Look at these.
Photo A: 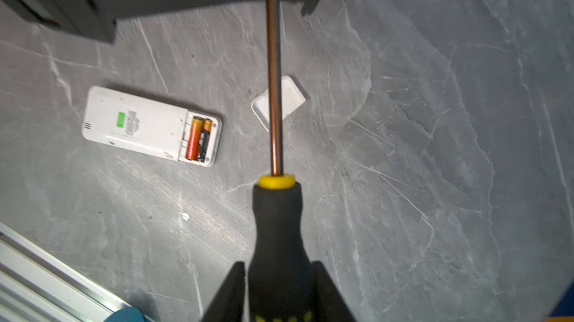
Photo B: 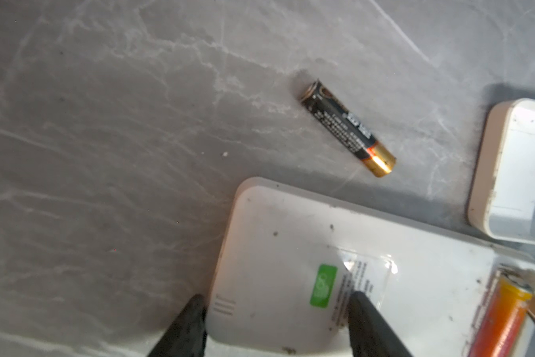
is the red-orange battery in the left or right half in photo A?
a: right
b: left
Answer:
b
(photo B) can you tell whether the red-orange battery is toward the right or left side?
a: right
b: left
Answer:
a
